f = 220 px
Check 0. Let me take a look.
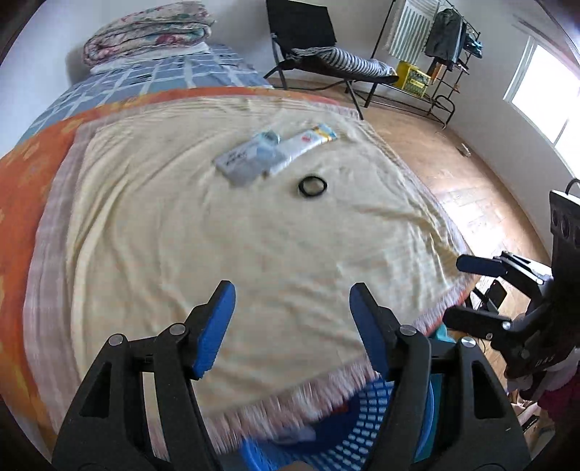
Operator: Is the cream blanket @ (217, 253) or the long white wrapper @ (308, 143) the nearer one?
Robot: The cream blanket.
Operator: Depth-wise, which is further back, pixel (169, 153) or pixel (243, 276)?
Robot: Pixel (169, 153).
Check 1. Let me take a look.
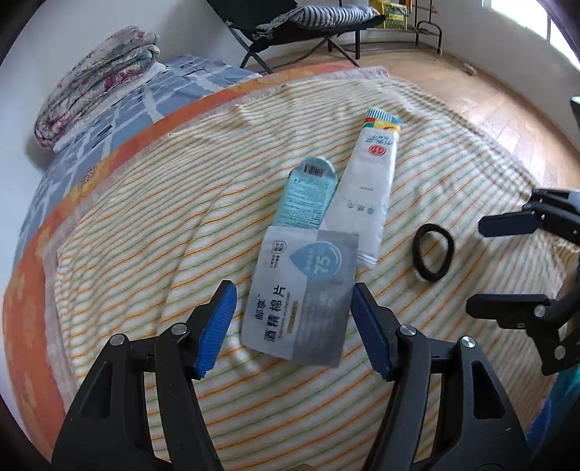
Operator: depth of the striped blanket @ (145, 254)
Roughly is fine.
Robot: 152 millimeters.
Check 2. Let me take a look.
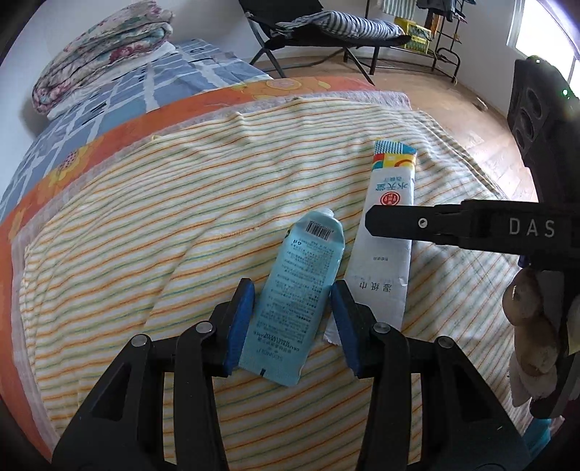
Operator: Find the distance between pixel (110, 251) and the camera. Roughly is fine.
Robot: 127 millimeters.
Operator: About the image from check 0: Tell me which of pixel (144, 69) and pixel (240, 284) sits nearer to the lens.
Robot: Pixel (240, 284).
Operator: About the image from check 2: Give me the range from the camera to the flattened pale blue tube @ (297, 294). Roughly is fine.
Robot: 117 millimeters.
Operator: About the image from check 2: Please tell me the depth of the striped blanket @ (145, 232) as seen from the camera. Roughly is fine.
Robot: 139 millimeters.
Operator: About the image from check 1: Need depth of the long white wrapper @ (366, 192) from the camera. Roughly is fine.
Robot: 148 millimeters.
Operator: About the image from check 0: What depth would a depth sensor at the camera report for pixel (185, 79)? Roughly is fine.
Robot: 553 millimeters.
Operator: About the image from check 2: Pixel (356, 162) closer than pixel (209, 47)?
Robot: Yes.
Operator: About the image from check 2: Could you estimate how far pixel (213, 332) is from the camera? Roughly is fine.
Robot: 74 millimeters.
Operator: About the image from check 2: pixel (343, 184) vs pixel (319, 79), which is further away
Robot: Pixel (319, 79).
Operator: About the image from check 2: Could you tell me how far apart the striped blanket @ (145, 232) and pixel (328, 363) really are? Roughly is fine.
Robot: 149 millimeters.
